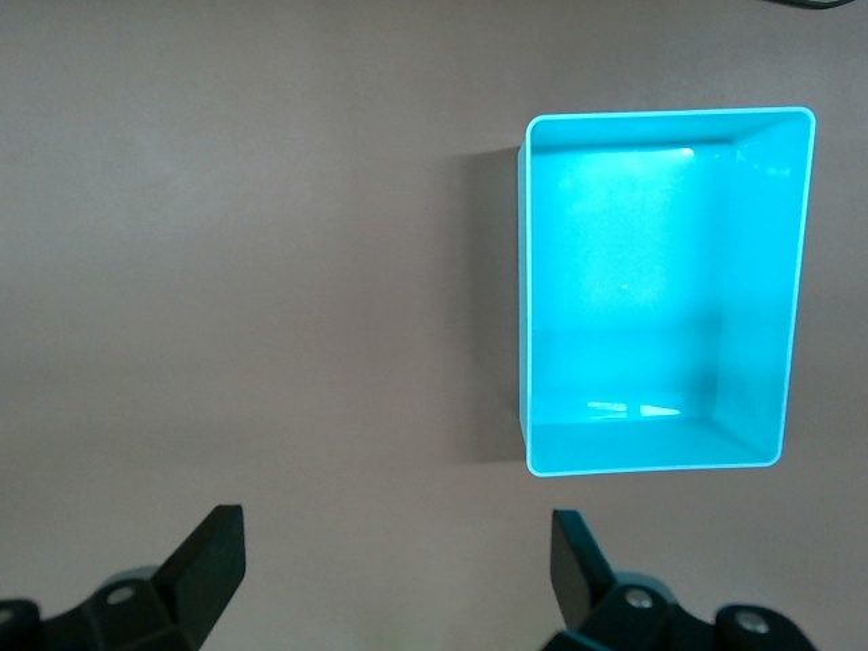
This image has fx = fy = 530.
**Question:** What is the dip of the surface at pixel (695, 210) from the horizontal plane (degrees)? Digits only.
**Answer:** 0

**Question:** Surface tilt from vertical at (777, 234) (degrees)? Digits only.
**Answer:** 2

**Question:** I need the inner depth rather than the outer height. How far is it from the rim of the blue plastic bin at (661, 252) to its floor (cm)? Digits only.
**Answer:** 10.6

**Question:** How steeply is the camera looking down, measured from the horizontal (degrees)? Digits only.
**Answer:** 79

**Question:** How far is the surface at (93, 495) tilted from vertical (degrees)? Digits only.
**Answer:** 90

